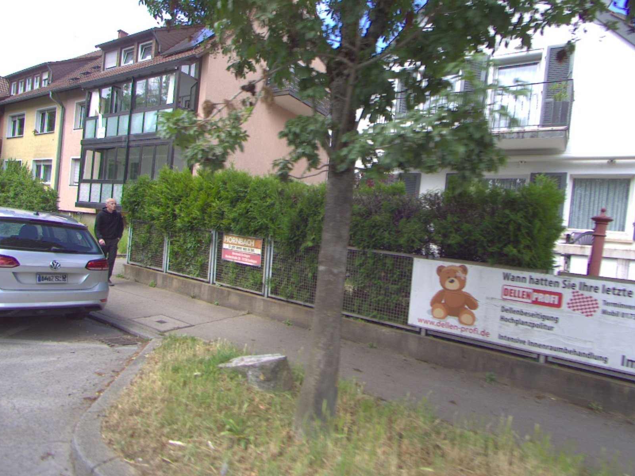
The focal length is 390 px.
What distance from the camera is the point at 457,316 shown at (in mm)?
4960

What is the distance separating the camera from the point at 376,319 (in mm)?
5597

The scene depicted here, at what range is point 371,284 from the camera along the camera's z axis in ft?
19.4

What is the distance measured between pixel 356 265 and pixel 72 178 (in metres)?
20.1

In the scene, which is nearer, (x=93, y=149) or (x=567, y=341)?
(x=567, y=341)

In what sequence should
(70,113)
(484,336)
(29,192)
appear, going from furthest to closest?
(70,113) → (29,192) → (484,336)

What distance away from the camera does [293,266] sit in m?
6.62

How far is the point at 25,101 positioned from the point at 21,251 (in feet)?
78.7

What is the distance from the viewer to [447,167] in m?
2.57

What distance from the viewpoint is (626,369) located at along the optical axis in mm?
3992

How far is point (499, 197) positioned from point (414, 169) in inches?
113

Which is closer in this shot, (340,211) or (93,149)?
(340,211)

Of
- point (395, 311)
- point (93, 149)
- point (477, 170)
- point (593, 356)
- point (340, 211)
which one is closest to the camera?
point (477, 170)

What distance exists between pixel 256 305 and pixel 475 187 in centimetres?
493

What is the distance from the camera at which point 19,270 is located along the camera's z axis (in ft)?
14.7

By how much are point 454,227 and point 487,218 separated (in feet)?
1.54

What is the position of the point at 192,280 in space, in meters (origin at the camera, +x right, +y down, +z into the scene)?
(-2.52, 0.83, 7.97)

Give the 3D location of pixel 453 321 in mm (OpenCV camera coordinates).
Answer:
(1771, 1042, 5019)

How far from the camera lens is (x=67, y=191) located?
67.6ft

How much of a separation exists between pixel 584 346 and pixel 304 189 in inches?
176

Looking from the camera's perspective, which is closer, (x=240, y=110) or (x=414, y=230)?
(x=240, y=110)

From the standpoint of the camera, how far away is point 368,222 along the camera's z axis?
5.68 meters

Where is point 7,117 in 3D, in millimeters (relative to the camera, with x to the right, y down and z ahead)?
(-19560, -7335, 25517)
